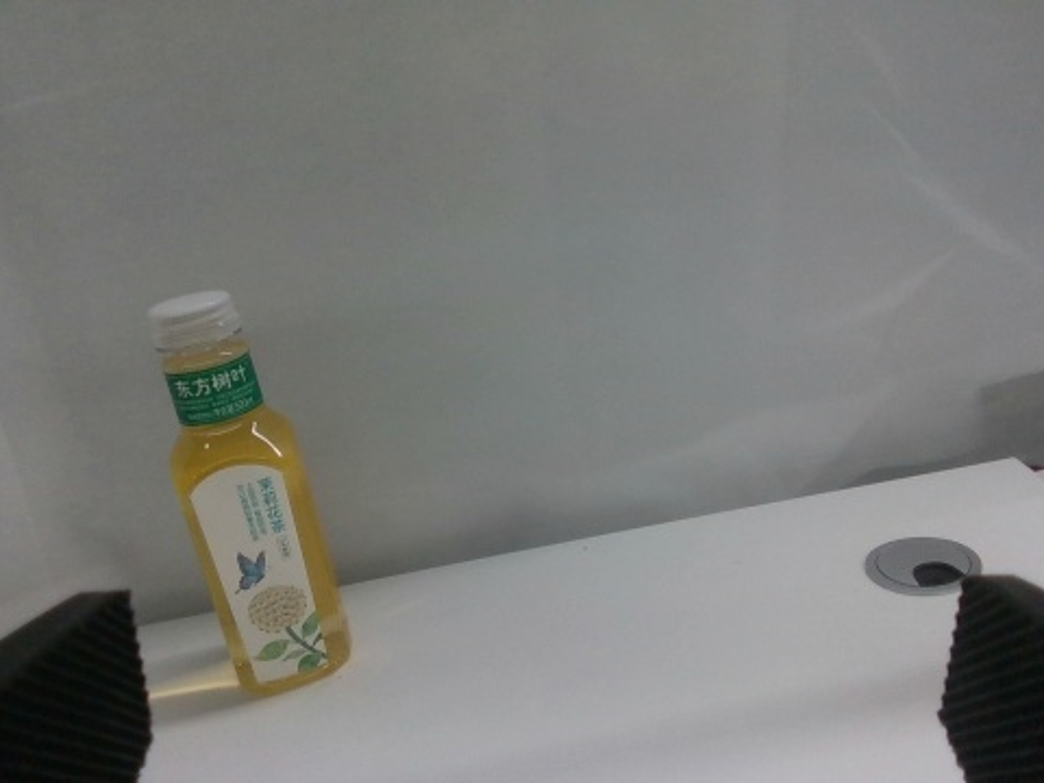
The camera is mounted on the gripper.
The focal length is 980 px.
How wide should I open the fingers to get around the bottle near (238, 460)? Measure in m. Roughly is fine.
About 0.06 m, judging by the image.

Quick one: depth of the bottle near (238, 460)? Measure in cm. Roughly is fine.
Looks like 48 cm.

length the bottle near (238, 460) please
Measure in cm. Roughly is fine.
My estimate is 21 cm.

